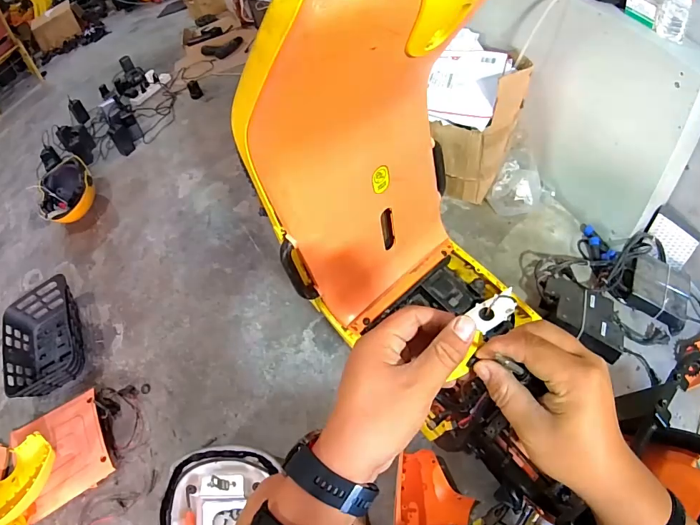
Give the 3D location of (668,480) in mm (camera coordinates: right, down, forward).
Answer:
(492, 298, 473)

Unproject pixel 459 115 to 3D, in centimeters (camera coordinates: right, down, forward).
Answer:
(26.0, -35.7, 99.2)

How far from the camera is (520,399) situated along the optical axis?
0.270 meters

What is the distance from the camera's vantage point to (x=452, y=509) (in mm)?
718

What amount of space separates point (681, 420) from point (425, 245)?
0.731 m

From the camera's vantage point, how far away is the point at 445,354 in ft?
0.936

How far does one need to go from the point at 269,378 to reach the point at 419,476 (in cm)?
38.4

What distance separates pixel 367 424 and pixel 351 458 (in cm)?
2.6

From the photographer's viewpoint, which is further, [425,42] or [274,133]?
[274,133]

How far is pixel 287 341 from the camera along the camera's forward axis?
3.213ft

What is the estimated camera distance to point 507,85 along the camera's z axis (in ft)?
2.961

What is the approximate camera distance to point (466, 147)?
99.9 cm

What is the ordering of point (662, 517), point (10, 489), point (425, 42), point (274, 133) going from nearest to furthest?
point (662, 517)
point (425, 42)
point (274, 133)
point (10, 489)

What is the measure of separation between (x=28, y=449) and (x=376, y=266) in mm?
869

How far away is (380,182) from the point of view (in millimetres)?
643

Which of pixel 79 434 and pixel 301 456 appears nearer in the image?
pixel 301 456

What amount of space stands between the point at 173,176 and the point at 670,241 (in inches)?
58.40

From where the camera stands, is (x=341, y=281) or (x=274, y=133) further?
(x=341, y=281)

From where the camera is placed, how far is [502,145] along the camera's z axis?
1.087 meters

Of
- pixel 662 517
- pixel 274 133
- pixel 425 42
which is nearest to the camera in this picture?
pixel 662 517

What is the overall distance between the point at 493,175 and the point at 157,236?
952mm

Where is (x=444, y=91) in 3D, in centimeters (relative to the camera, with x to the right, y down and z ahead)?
(23.5, -43.0, 102.4)

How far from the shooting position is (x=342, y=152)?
1.705 ft
